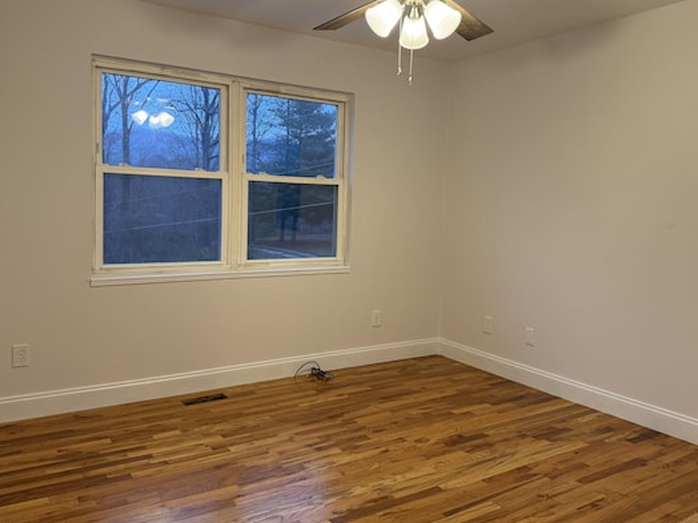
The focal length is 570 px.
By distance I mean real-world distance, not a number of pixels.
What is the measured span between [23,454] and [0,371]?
596 mm

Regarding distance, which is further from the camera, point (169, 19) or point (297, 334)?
point (297, 334)

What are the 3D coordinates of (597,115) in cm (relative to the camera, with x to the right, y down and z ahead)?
(156, -92, 352)

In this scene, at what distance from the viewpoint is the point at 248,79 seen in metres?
3.80

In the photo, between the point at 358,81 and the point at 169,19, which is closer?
the point at 169,19

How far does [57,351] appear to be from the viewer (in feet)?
10.9

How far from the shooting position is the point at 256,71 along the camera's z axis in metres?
3.79

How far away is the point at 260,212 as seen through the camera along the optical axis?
4028 mm

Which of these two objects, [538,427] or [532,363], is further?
[532,363]

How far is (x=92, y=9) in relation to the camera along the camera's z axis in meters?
3.22

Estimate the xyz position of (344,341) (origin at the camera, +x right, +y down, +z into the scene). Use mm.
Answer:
(-35, 610, 4361)

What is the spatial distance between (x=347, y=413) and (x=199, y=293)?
123 cm

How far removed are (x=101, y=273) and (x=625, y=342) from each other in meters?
3.20

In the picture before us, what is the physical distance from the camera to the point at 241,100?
150 inches

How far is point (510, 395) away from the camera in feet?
12.6

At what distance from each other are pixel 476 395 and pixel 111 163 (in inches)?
109

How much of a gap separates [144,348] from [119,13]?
2010 millimetres

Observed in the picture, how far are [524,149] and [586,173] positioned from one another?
0.55 metres

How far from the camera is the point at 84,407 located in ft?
11.1

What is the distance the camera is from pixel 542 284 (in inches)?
155

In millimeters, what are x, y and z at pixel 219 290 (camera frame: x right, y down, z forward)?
(-867, 194, 3803)
